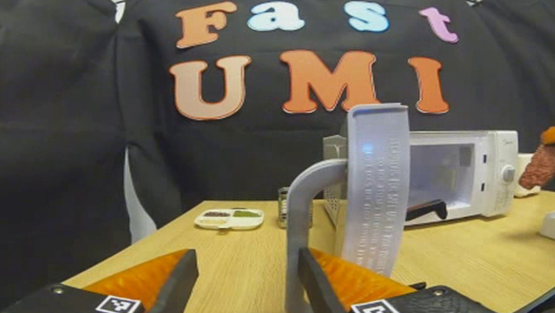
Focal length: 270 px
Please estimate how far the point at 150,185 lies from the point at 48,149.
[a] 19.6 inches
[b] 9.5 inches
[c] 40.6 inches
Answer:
[a] 19.6 inches
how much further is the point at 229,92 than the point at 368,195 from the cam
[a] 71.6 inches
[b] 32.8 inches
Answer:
[b] 32.8 inches
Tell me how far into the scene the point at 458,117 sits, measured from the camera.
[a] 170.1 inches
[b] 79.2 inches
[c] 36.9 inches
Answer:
[c] 36.9 inches
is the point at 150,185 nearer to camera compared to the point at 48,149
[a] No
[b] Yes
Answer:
[a] No
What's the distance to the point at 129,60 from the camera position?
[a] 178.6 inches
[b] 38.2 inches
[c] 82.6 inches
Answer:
[b] 38.2 inches
